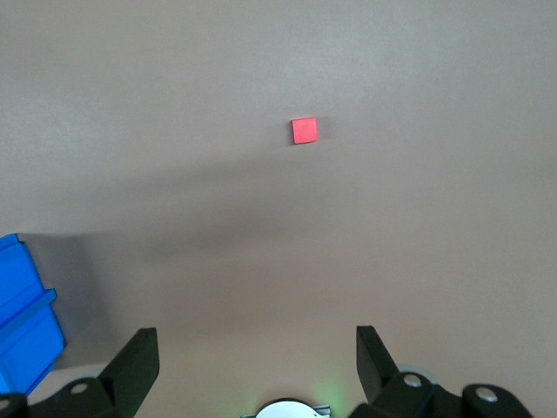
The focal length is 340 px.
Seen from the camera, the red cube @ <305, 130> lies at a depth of 51 cm.
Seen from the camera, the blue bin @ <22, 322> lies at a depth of 55 cm.
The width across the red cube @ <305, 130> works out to 4 cm.
